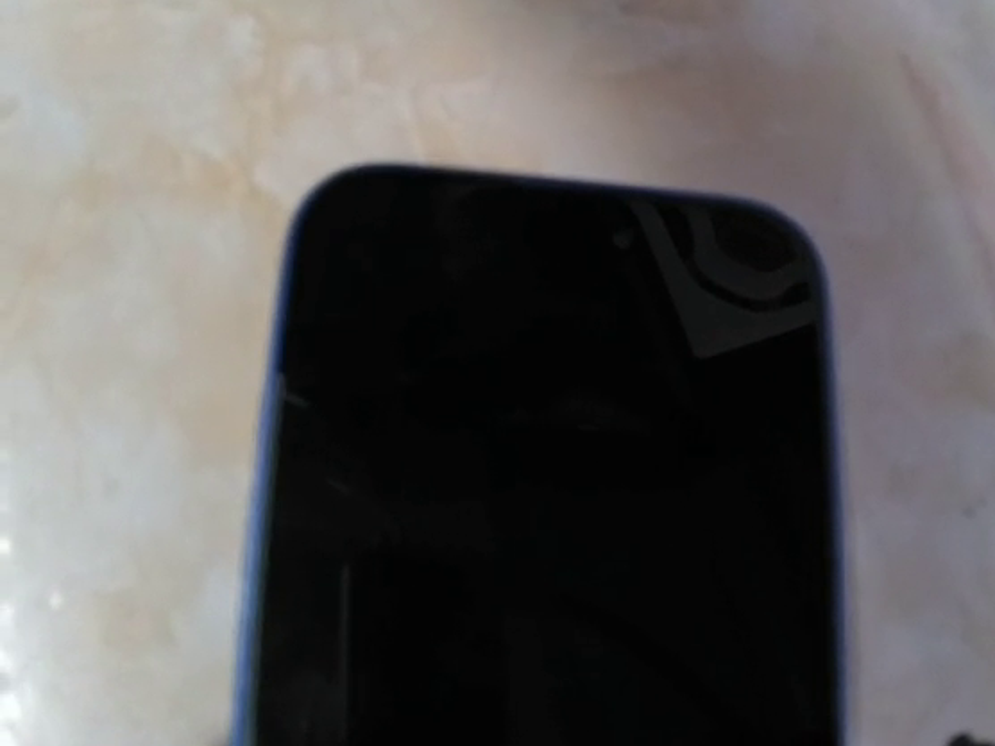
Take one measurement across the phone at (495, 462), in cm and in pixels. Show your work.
Actual span ≈ 7.1 cm
Opposite edges: (260, 462), (833, 462)
Span in pixels = 833 − 260 = 573 px
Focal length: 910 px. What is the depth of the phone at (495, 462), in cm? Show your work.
Distance from the camera = focal length × actual span ÷ span in pixels = 910 × 7.1 ÷ 573 = 11.3 cm
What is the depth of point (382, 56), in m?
0.13
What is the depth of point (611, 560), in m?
0.10
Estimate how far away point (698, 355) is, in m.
0.11
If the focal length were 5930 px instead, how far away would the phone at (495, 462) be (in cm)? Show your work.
Distance from the camera = focal length × actual span ÷ span in pixels = 5930 × 7.1 ÷ 573 = 73.5 cm
